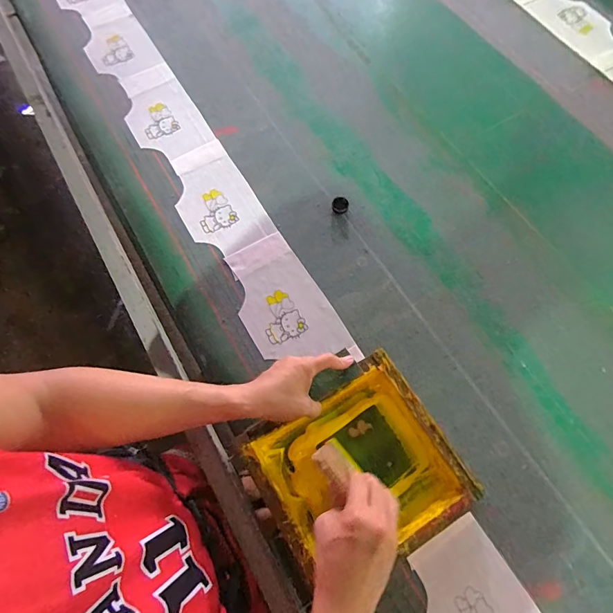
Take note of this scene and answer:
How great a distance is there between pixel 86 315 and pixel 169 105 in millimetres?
1337

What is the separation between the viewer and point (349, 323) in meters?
0.64

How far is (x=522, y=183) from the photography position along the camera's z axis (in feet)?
2.37

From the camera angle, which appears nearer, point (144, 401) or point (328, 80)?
point (144, 401)

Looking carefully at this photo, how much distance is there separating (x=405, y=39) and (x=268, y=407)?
0.85 m

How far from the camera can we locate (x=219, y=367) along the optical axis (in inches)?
24.42

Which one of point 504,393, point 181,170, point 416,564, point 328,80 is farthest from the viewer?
point 328,80

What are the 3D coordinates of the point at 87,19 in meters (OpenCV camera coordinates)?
(-0.502, -0.657, 0.915)

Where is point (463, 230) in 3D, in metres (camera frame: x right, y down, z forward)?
(0.278, -0.135, 0.705)

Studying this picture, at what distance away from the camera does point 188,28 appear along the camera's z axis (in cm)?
91.0

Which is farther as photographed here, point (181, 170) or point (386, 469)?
point (181, 170)

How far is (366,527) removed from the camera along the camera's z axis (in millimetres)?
386

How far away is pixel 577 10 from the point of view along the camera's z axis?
0.90 metres

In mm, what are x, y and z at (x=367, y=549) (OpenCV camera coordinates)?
(58, 231, 380)

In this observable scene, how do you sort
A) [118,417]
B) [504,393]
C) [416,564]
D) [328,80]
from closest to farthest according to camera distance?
1. [118,417]
2. [416,564]
3. [504,393]
4. [328,80]

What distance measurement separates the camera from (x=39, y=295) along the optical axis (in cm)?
177.0

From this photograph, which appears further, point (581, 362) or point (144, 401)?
point (581, 362)

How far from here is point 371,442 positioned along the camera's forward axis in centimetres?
57.1

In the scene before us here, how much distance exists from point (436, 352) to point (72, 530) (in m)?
0.51

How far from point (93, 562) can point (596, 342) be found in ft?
2.27

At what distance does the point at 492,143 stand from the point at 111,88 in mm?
783

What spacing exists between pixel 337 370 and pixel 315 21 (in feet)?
2.69

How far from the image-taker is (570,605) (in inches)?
19.54
